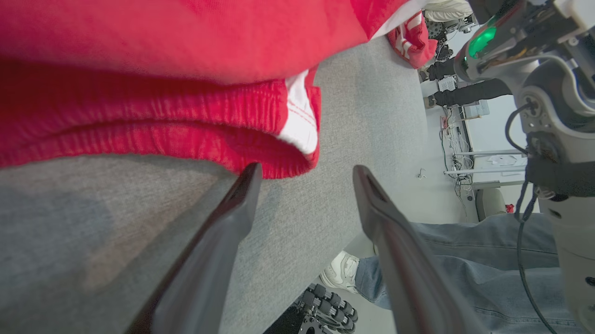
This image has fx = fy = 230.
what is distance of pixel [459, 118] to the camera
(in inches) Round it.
110 inches.
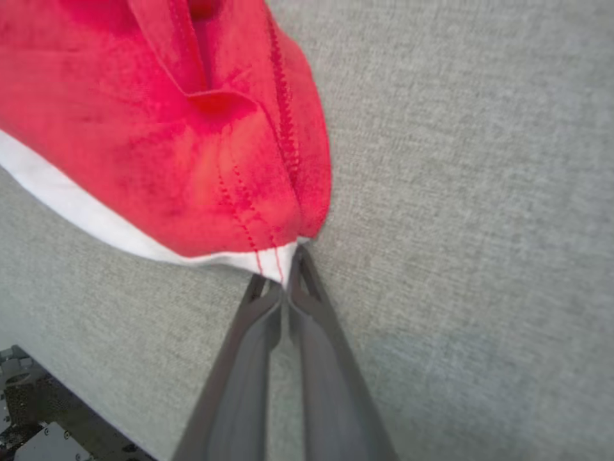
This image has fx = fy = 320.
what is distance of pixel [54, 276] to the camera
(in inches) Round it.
5 inches.
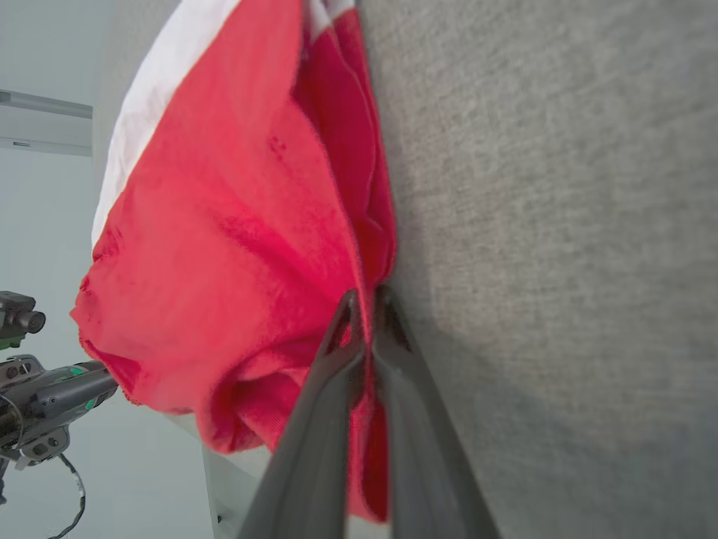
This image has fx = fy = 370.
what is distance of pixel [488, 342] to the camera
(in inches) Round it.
3 inches.
